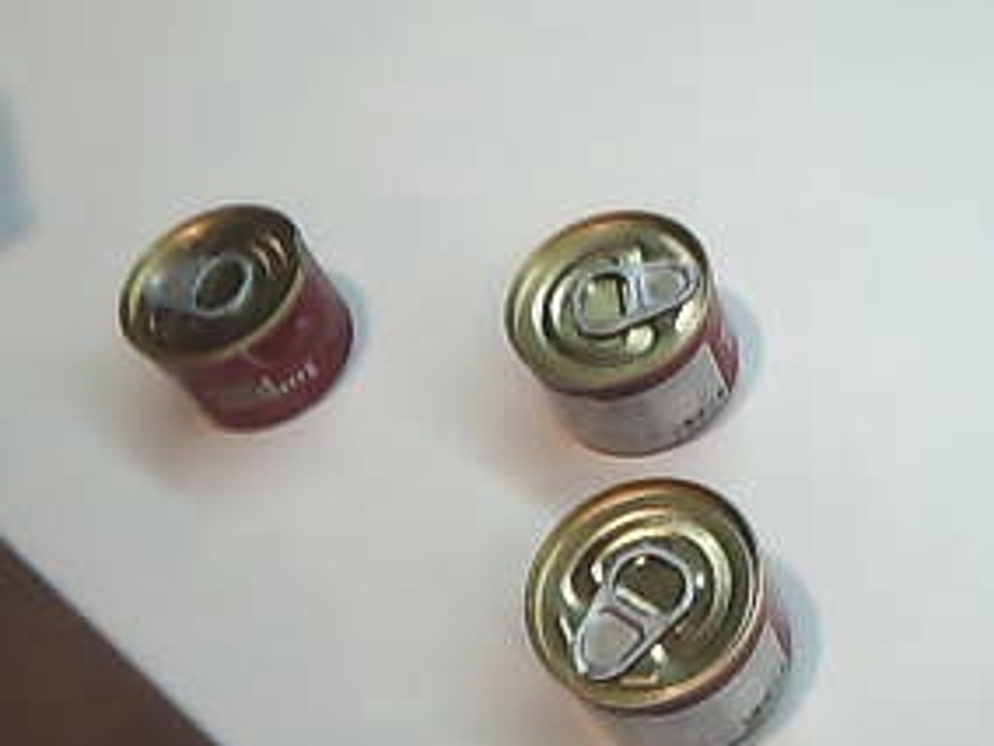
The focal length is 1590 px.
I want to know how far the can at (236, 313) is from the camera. 43.1 centimeters
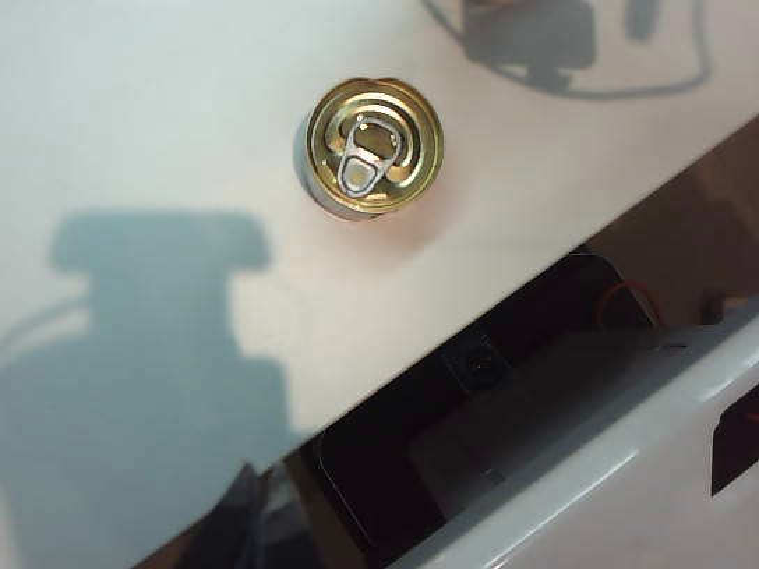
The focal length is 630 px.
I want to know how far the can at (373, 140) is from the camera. 24.8 centimeters
